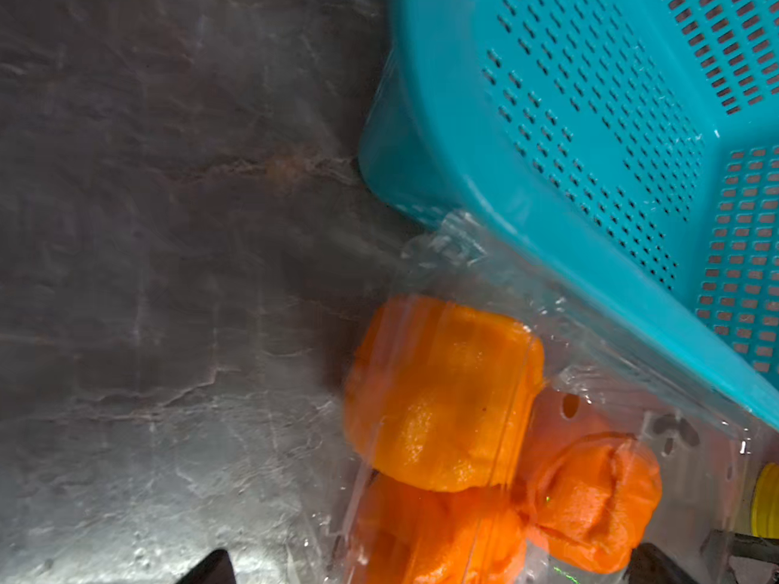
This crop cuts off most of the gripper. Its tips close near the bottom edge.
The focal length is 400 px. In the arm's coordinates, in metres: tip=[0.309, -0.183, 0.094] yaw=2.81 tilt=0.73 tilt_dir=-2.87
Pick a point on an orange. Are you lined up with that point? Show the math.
Orange: pixel (434, 546)
Going straight down, the gripper lands at: (310, 458)
Offset right in the image ~ 0.020 m
Offset up in the image ~ -0.015 m
Image right, in the arm's axes = (cos(yaw), sin(yaw)) = (cos(2.81), sin(2.81)) = (-0.946, 0.326)
Image up, in the arm's axes = (-sin(yaw), cos(yaw)) = (-0.326, -0.946)
Move = offset right * image right + offset up * image up = 0.020 * (-0.946, 0.326) + (-0.015) * (-0.326, -0.946) = (-0.014, 0.021) m
Target = tip + move = (0.309, -0.183) + (-0.014, 0.021) = (0.295, -0.162) m
Distance to move = sqrt((-0.014)**2 + 0.021**2) = 0.025 m
Lined up (within 0.02 m)? 0.025 >= 0.02, so no
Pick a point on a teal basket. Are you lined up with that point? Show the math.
Teal basket: pixel (666, 130)
Going straight down, the gripper lands at: (310, 458)
Offset right in the image ~ 0.259 m
Offset up in the image ~ 0.172 m
Image right, in the arm's axes = (cos(yaw), sin(yaw)) = (cos(2.81), sin(2.81)) = (-0.946, 0.326)
Image up, in the arm's axes = (-sin(yaw), cos(yaw)) = (-0.326, -0.946)
Move = offset right * image right + offset up * image up = 0.259 * (-0.946, 0.326) + 0.172 * (-0.326, -0.946) = (-0.301, -0.078) m
Target = tip + move = (0.309, -0.183) + (-0.301, -0.078) = (0.008, -0.261) m
Distance to move = sqrt((-0.301)**2 + (-0.078)**2) = 0.311 m
Lined up (within 0.02 m)? 0.311 >= 0.02, so no
